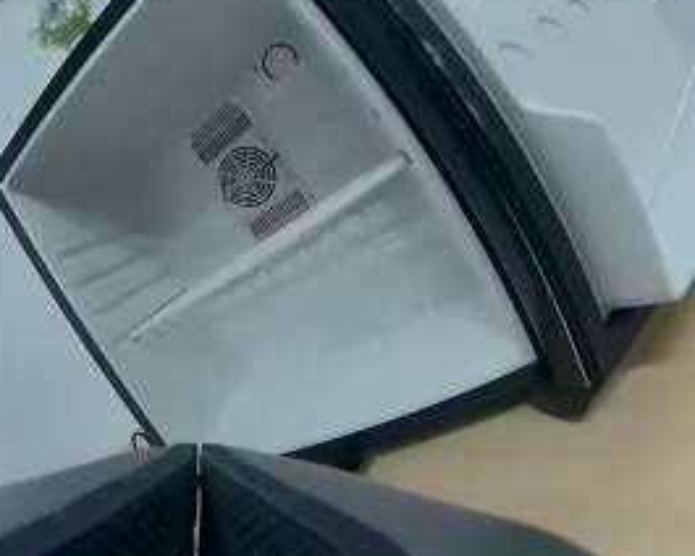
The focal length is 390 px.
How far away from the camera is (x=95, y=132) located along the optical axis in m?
0.371

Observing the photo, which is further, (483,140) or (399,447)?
(399,447)

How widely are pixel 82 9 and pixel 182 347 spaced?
2.019 feet

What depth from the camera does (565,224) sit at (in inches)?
10.00

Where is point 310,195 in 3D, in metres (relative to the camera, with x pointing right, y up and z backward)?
(-0.044, 0.106, -0.510)

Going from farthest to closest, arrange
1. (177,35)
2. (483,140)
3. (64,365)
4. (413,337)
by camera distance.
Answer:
(64,365), (413,337), (177,35), (483,140)

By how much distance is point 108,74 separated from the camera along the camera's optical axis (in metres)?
0.304

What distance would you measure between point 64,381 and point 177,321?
21.74 inches

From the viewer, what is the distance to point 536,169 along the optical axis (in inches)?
9.62

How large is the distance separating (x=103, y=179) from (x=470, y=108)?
46.9 centimetres

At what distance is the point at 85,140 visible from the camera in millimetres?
368

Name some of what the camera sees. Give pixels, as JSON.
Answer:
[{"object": "shelf", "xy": [255, 239]}]

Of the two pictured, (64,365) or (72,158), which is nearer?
(72,158)

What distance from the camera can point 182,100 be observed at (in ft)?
1.450

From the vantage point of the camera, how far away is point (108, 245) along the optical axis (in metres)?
0.451

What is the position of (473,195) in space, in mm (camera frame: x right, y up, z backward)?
(80, 50, -258)

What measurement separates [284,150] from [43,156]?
29.9 centimetres

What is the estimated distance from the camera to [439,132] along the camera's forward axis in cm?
24.5
